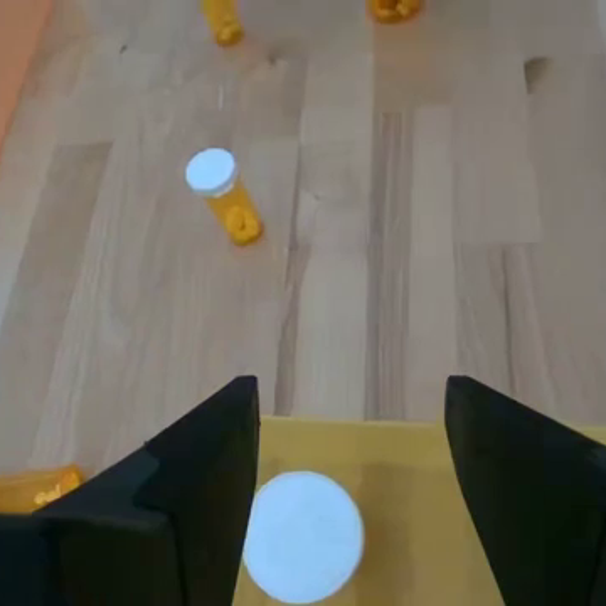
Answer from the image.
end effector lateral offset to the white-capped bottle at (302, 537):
1 cm to the left.
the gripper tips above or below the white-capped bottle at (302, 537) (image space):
Above.
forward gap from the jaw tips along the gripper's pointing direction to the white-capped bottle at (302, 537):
6 cm.
